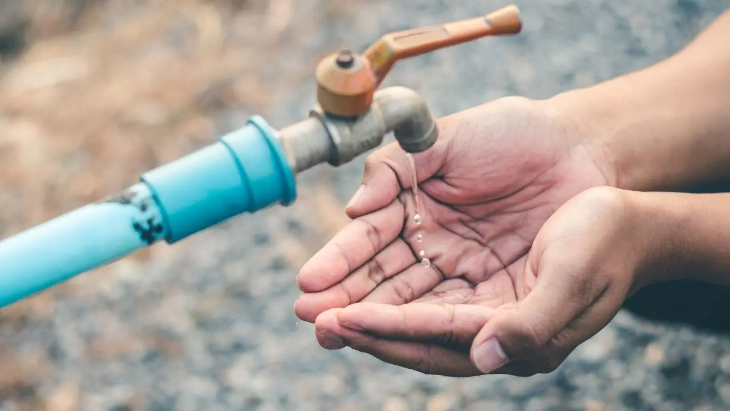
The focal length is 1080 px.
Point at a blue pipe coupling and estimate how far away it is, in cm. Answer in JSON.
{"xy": [223, 181], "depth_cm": 35.9}
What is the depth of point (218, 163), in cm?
35.9
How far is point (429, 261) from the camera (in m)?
0.45
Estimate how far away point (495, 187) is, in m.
0.47
